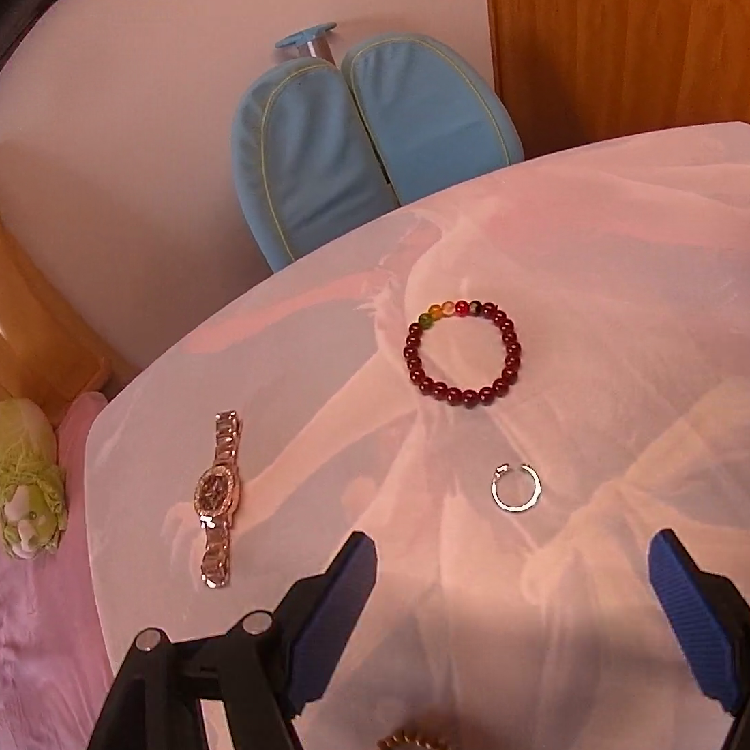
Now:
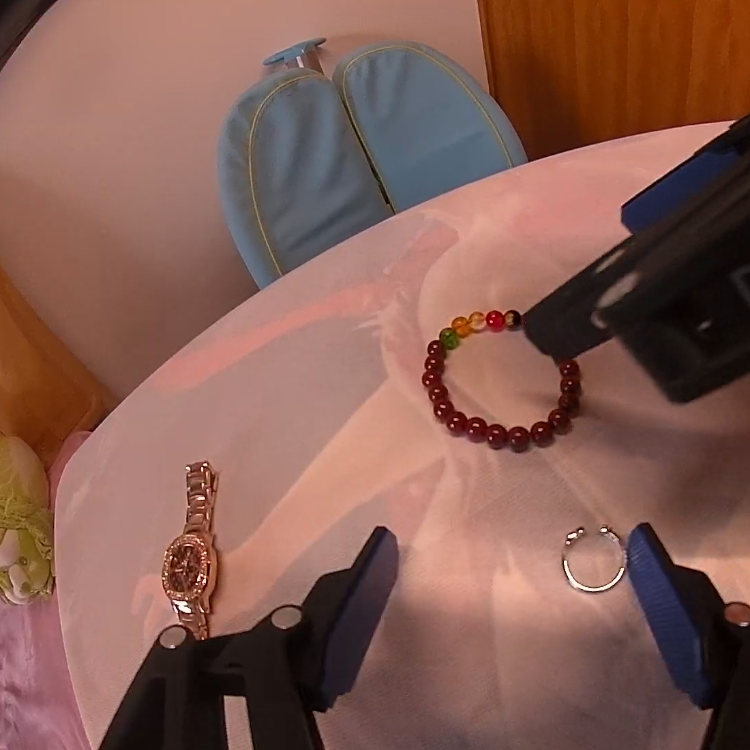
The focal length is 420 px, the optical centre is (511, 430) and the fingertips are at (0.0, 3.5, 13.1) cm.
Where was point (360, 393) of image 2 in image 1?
[356, 361]
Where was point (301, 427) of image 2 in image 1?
[310, 386]
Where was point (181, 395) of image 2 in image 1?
[207, 359]
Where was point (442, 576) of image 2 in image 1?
[407, 496]
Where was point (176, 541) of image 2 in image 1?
[207, 472]
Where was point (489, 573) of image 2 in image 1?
[441, 495]
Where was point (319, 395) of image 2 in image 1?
[324, 361]
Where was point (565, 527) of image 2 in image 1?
[496, 462]
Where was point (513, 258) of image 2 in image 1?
[484, 255]
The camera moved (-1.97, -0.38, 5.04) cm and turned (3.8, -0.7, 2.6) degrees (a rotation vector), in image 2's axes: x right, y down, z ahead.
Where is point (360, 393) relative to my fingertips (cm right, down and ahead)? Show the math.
In image 1: (356, 361)
Lens distortion: small
Corrected for the turn = (356, 361) rotated by (-3.8, 0.7, -2.6) degrees = (361, 396)
Disparity in y = 396 - 393 = 3 px, too small to triangulate
Estimated depth ~ 16.3 cm
Right of the camera ~ -6.2 cm
Down from the camera ~ -1.5 cm
From the fingertips = (right, down, depth) - fingertips = (-6.2, -1.5, 16.3) - (0.0, 3.5, 13.1) = (-6.2, -5.0, 3.2) cm
If I closed now, would that point be between the fingertips? no
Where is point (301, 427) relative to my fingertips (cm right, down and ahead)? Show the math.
In image 1: (310, 386)
Lens distortion: too large to triangulate
Estimated depth ~ 15.7 cm
Right of the camera ~ -8.6 cm
Down from the camera ~ -0.1 cm
From the fingertips = (right, down, depth) - fingertips = (-8.6, -0.1, 15.7) - (0.0, 3.5, 13.1) = (-8.6, -3.6, 2.6) cm
If I closed now, would that point be between the fingertips? no
